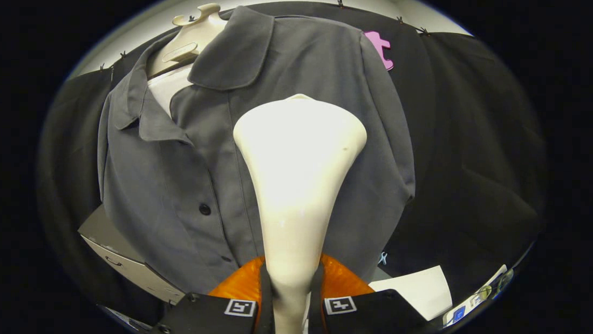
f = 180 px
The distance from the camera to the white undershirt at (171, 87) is fourteen centimetres.
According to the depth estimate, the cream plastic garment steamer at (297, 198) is ten centimetres from the camera.
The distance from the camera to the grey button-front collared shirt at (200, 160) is sixteen centimetres.
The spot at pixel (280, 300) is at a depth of nine centimetres.
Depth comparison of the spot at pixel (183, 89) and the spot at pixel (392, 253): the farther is the spot at pixel (392, 253).
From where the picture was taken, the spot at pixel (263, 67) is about fourteen centimetres away.
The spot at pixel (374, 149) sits fifteen centimetres from the camera.
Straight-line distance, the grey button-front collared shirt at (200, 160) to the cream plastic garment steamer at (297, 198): twelve centimetres.
